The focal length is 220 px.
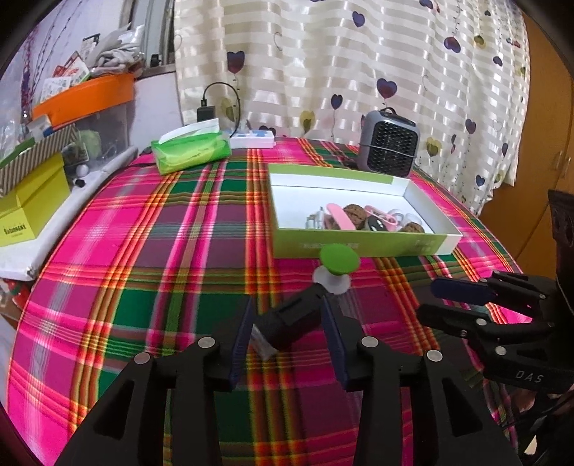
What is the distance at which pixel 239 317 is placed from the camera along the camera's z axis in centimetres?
9.5

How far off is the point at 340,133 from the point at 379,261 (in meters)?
0.476

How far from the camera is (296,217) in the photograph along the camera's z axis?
0.840ft

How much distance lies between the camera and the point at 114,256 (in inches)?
6.99

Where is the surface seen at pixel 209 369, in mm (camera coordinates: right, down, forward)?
(-27, 45, 65)

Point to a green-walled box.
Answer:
(358, 246)

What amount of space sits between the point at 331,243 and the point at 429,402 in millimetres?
158

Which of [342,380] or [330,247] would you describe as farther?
[330,247]

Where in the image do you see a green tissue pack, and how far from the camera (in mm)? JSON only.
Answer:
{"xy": [189, 151], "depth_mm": 326}

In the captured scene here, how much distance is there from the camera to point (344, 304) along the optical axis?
0.173 m

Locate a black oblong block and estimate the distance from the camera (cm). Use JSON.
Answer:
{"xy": [287, 318], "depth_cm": 13.6}

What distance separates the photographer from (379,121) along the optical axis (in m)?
0.323

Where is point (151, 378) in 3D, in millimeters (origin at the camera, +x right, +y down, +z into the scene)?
(-46, 46, 54)

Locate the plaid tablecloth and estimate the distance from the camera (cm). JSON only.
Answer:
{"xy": [161, 251], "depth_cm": 19.3}

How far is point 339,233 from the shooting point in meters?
0.187

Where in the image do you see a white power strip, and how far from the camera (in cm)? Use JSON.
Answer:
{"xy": [253, 142], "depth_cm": 43.4}

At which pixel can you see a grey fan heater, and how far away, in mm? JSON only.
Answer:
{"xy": [389, 143], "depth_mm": 343}

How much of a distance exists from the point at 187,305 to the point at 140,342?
0.161 ft

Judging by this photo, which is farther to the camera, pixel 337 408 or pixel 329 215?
pixel 329 215

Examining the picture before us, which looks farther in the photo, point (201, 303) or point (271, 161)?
point (271, 161)

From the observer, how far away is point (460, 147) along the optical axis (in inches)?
25.29

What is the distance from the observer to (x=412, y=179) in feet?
1.460

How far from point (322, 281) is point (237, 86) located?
528 mm
